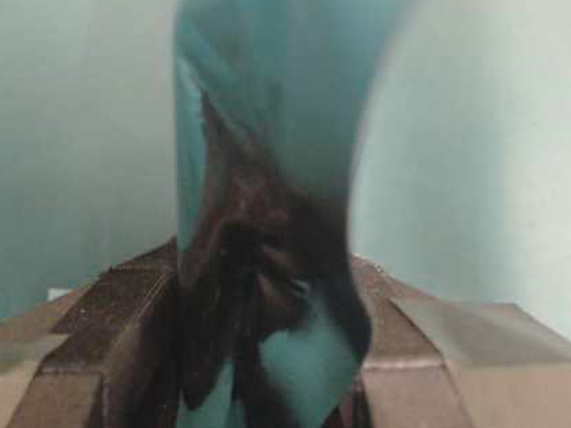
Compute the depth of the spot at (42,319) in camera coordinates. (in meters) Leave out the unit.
0.098
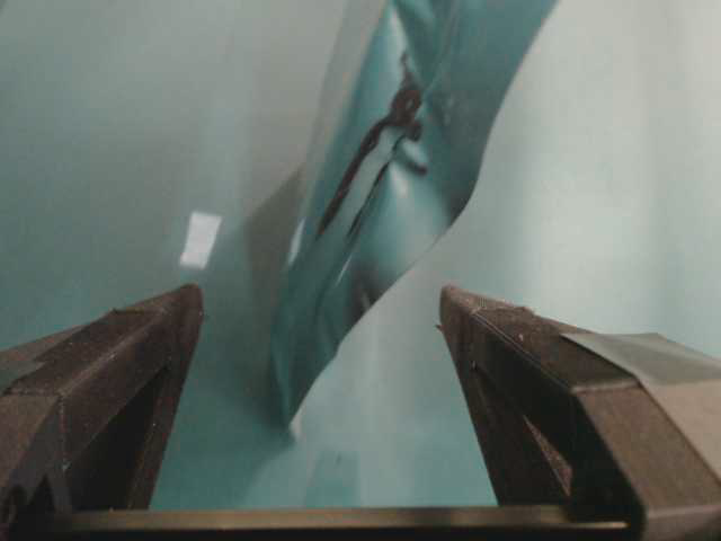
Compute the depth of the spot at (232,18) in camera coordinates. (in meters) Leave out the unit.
0.182
